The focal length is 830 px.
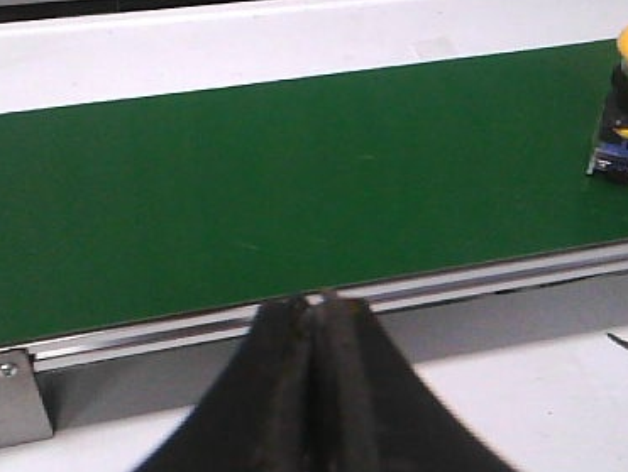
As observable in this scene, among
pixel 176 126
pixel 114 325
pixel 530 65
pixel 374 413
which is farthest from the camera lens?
pixel 530 65

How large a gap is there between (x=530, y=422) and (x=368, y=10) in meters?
0.355

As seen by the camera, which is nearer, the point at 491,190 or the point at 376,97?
the point at 491,190

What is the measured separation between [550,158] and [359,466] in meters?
0.378

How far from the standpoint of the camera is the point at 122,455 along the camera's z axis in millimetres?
390

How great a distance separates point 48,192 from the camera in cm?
40.1

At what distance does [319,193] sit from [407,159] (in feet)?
0.170

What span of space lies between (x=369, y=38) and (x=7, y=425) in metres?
0.375

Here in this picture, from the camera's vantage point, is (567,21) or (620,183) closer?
(620,183)

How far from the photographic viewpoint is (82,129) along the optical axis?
432mm

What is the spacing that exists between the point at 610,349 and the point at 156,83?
1.097ft

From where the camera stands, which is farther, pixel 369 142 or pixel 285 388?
pixel 369 142

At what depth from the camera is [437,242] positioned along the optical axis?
38.6cm

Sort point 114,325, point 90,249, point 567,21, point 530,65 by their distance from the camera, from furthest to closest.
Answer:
point 567,21
point 530,65
point 90,249
point 114,325

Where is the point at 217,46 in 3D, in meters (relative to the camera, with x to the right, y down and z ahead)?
(-0.070, -0.138, 0.599)

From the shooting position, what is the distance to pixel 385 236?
0.387 metres

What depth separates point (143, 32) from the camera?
1.990 feet

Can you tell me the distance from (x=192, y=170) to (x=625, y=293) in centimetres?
24.3

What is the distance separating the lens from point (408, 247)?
0.383 meters

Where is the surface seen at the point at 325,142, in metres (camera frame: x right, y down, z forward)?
(0.006, -0.048, 0.431)

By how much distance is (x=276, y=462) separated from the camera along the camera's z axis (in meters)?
0.075

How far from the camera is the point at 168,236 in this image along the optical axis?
0.384 meters

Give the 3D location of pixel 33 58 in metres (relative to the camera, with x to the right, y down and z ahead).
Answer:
(-0.198, -0.125, 0.582)
